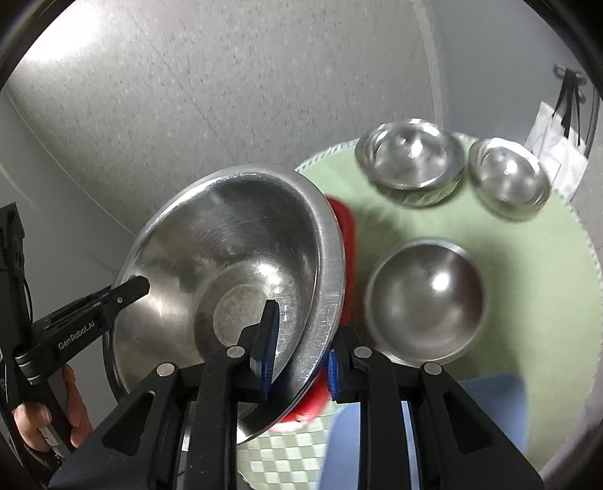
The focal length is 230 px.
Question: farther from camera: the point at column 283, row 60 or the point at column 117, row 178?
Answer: point at column 117, row 178

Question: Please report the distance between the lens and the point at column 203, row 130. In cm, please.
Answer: 78.4

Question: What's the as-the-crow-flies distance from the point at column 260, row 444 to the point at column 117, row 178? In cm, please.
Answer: 112.6

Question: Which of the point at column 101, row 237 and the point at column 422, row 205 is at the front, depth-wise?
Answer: point at column 422, row 205

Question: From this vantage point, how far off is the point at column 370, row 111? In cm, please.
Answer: 89.7

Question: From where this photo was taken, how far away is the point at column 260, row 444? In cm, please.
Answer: 19.3

